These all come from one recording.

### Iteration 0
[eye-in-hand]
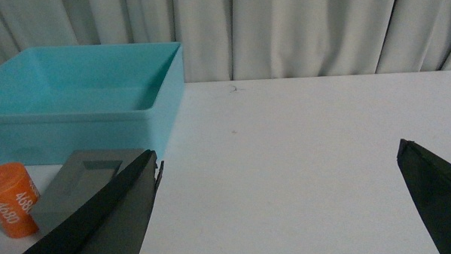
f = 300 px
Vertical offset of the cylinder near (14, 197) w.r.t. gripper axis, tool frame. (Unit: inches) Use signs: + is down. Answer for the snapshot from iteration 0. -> 8.2

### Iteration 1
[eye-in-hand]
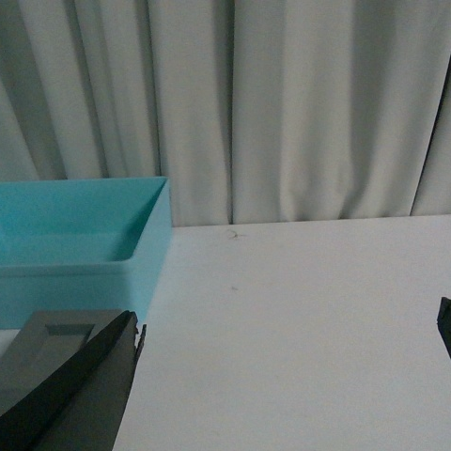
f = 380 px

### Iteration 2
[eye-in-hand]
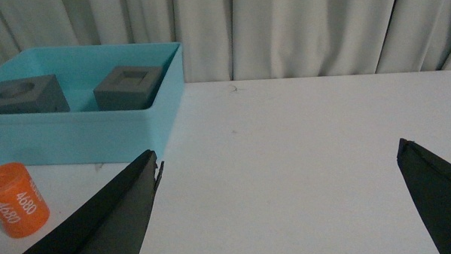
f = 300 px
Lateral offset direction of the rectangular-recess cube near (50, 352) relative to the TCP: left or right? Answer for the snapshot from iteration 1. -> left
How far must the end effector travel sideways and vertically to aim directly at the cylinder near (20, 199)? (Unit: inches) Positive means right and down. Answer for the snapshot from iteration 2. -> [-10.3, 8.5]
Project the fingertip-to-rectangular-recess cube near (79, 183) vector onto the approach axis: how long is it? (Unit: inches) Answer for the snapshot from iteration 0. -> 6.5
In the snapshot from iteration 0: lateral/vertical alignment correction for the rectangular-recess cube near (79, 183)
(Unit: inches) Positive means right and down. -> [-7.7, 7.9]
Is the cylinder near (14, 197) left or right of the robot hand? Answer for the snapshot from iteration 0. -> left
